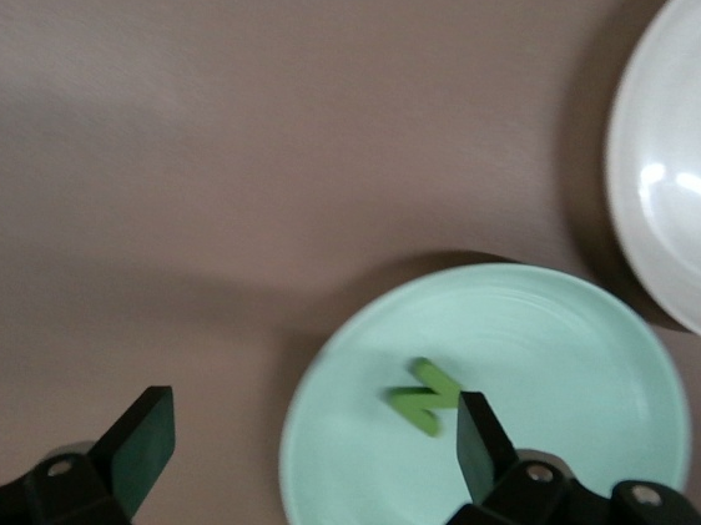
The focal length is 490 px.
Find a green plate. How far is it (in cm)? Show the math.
Pixel: (566, 387)
Opposite edges: (286, 418), (674, 364)
Apparent size = √((674 − 286)² + (418 − 364)²) = 392 px
Actual size ≈ 18.7 cm
Distance from the camera = focal length × actual size ÷ apparent size = 490 × 18.7 ÷ 392 = 23.4 cm
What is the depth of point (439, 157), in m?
0.235
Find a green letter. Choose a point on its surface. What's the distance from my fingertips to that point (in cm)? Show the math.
Where the fingertips would meet: pixel (316, 413), depth ≈ 16.4 cm
Green letter: pixel (425, 395), depth ≈ 23.4 cm
Ahead = object depth − fingertip depth = 23.4 − 16.4 = 7.0 cm
Right of the fingertips ≈ 4.9 cm
Down from the fingertips ≈ 1.8 cm
Total distance = √(ahead² + right² + down²) = √(7.0² + 4.9² + 1.8²) = 8.7 cm
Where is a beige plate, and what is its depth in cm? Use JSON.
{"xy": [679, 176], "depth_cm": 23.7}
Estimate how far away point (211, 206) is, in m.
0.232
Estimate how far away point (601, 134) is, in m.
0.237
